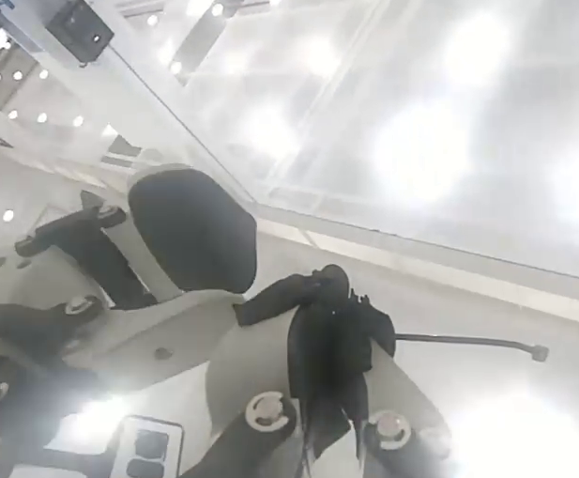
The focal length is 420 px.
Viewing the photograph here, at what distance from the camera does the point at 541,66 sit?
122.37 inches

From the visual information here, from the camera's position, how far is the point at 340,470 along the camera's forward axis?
2.403 meters

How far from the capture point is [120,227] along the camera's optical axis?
0.623 feet

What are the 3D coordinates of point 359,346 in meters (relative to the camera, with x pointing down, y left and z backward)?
(0.033, -0.021, -0.118)

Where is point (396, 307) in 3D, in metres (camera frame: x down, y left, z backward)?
(0.499, -0.768, -2.834)

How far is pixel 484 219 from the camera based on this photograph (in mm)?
2551

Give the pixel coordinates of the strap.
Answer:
(464, 341)

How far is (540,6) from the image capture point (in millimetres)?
3414

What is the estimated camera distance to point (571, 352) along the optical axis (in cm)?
204.0

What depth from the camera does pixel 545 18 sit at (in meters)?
3.349

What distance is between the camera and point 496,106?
3.086 metres
